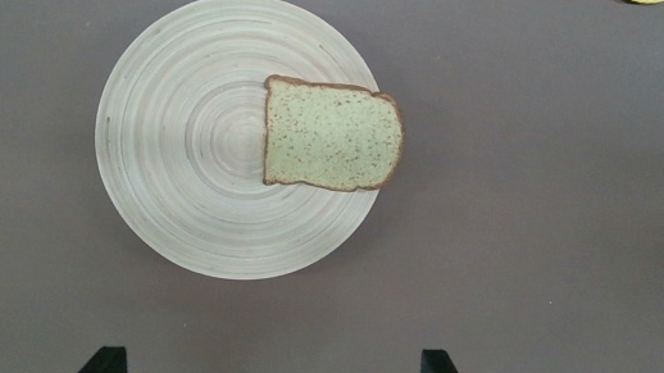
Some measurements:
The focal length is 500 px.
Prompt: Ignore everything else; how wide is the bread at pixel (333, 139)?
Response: The bread at pixel (333, 139): about 0.140 m.

